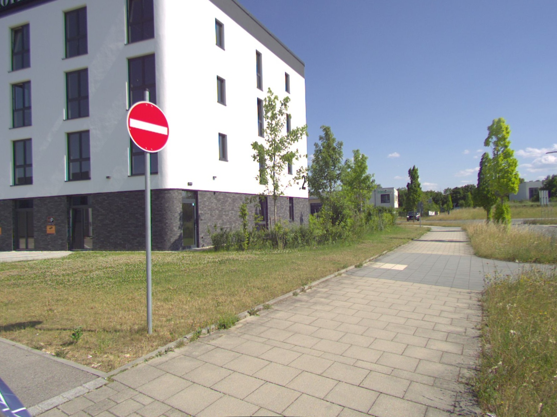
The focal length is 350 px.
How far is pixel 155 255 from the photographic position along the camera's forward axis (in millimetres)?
14520

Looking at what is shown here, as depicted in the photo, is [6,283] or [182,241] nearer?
[6,283]

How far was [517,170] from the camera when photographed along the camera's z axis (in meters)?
17.4

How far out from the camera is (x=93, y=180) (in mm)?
17297

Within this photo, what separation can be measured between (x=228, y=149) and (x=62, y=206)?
369 inches

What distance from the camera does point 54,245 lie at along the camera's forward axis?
18047 millimetres

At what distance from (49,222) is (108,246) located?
13.6 ft

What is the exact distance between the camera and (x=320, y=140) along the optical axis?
21252 millimetres

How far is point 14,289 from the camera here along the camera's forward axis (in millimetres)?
7672

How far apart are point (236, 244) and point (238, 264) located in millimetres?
4512

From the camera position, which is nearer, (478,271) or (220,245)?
(478,271)

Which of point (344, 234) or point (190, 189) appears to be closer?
point (344, 234)

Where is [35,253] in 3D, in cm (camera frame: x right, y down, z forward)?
(-1319, 235, 1837)

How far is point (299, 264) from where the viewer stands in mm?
9354

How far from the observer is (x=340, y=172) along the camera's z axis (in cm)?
2046

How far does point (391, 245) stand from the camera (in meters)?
14.9

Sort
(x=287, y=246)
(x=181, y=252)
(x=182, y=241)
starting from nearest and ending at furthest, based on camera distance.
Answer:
1. (x=287, y=246)
2. (x=181, y=252)
3. (x=182, y=241)

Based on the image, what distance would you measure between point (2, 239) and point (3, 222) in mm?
942

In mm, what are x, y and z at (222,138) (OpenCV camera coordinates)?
(-3266, -3949, 20151)

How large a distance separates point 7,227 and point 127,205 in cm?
860

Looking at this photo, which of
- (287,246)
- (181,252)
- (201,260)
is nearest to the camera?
(201,260)

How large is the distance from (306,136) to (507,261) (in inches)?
334

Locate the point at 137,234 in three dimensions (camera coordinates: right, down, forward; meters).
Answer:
(-6.79, 1.19, 16.46)
